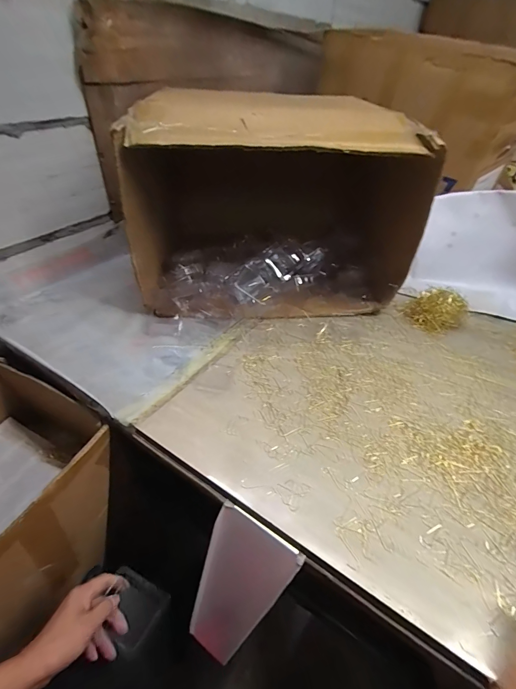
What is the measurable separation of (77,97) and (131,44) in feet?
0.56

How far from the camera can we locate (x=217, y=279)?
80.1cm

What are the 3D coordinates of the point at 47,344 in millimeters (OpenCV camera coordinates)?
(-427, 1, 679)

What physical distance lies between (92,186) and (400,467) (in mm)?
902

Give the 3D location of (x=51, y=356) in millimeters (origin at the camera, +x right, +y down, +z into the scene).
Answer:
(-398, 23, 647)

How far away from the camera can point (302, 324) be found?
29.67 inches

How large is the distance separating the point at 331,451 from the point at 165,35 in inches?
37.41

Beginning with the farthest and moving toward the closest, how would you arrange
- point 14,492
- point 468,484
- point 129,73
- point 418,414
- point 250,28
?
1. point 250,28
2. point 129,73
3. point 14,492
4. point 418,414
5. point 468,484

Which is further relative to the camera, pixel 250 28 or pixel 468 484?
pixel 250 28

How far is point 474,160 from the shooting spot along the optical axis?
94.2 cm

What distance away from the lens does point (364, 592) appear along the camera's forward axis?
1.204ft

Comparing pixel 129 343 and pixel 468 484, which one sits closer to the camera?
pixel 468 484

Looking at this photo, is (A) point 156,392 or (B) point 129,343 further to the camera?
(B) point 129,343

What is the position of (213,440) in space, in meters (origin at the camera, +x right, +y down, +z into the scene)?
(-0.067, 0.145, 0.508)

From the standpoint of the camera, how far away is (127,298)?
0.78 m

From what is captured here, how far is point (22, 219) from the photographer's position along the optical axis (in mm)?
706

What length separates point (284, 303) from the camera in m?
0.77

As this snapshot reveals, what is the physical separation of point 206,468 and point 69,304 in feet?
1.77

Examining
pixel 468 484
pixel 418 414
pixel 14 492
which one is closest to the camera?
pixel 468 484

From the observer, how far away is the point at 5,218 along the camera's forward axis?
0.68 metres

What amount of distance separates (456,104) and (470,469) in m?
0.94

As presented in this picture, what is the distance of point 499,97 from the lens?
2.702 feet

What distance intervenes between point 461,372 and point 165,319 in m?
0.61
